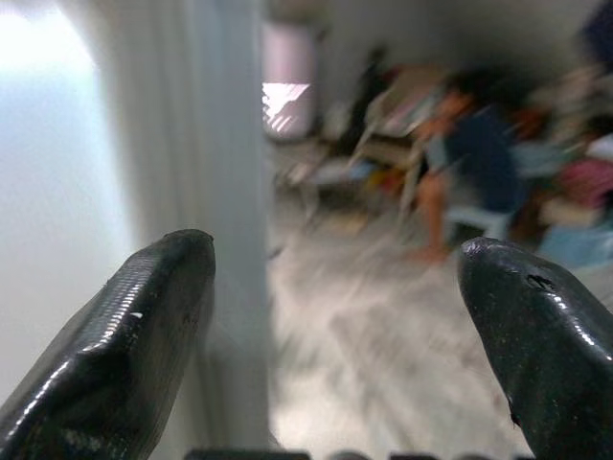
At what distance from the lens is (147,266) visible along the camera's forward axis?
0.073 metres

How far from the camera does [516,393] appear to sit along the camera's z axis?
0.252 ft

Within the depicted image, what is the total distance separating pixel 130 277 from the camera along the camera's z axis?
0.070 metres

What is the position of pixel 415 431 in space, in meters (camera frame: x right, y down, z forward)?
(0.269, 0.518, 0.998)

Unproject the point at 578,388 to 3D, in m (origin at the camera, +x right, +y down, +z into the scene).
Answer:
(0.041, 0.024, 0.060)

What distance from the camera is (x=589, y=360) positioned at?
0.059m

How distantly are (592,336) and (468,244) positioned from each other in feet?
0.141

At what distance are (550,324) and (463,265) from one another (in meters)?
0.038

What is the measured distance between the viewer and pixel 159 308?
0.068 meters

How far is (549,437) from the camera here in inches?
2.63

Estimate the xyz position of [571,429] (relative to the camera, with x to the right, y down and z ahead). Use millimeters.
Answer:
(41, 31, 61)

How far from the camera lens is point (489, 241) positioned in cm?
9.6

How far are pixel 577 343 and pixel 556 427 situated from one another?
0.015 metres

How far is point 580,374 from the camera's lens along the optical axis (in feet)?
0.196

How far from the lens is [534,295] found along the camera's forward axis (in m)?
0.072

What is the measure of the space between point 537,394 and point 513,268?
0.077 ft

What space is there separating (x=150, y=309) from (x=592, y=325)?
0.073m
